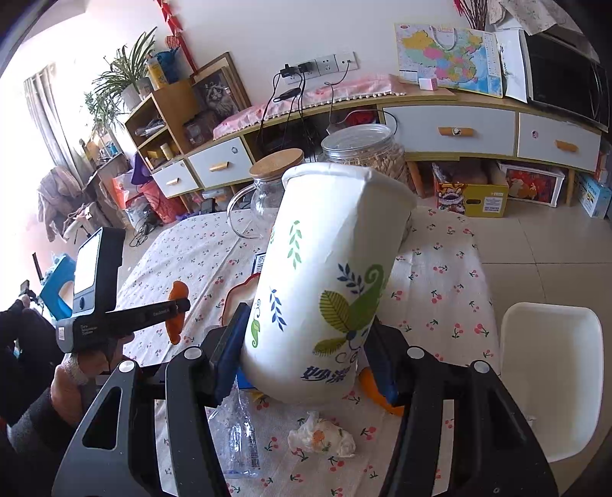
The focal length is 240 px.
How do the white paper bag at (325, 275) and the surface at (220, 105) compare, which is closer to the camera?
the white paper bag at (325, 275)
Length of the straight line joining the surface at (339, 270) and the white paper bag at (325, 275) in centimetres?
0.5 cm
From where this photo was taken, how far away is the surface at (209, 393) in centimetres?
6.0 cm
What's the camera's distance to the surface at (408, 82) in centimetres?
66.4 cm
